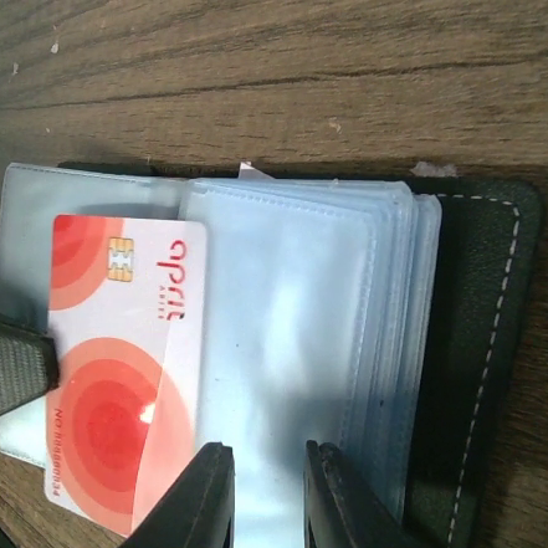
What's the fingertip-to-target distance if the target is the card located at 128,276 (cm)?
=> ~6.1 cm.
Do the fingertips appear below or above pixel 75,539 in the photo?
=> Above.
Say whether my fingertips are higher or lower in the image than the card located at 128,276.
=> Lower.
